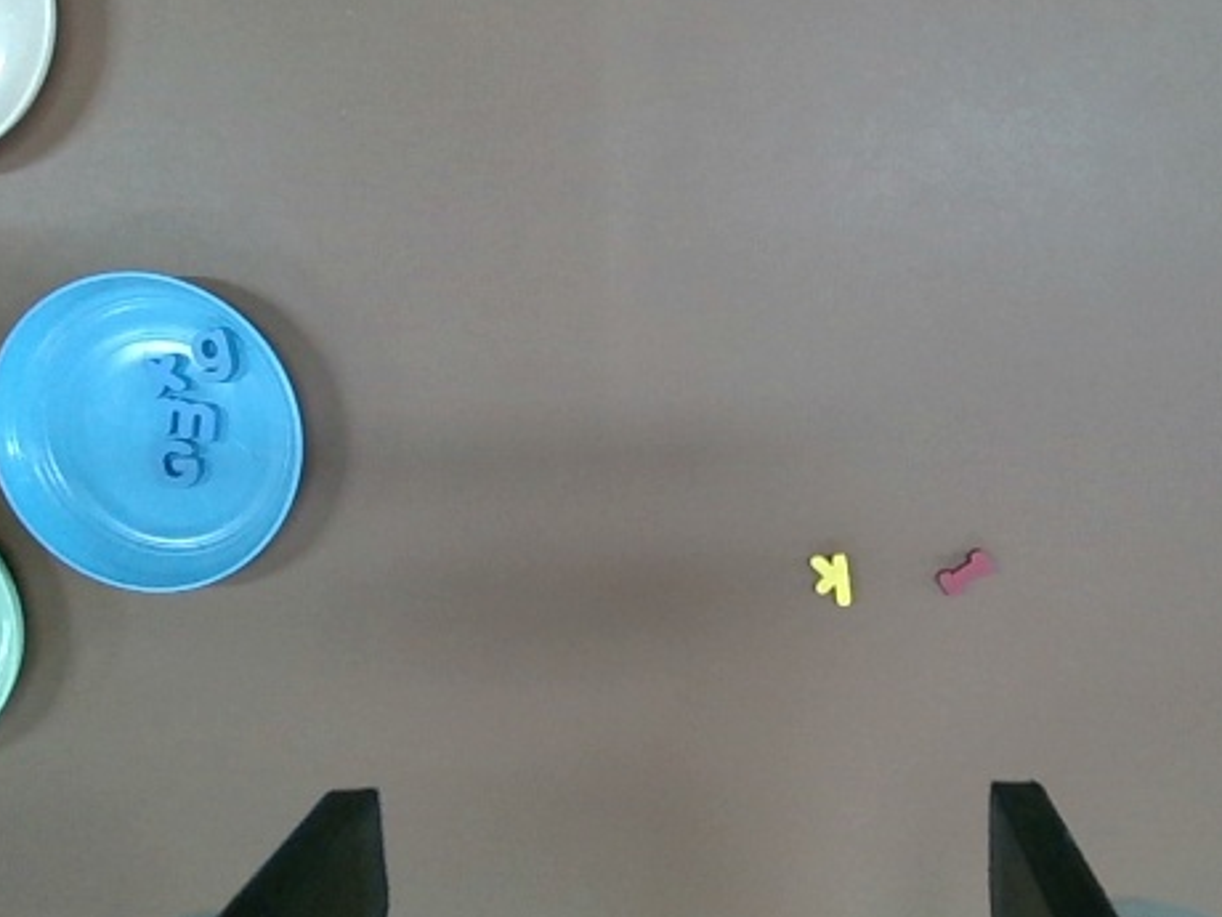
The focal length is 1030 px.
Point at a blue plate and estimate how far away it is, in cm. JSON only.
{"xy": [86, 493], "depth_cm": 64.3}
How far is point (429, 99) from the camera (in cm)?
60.9
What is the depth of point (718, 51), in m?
0.598
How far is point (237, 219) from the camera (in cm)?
62.5
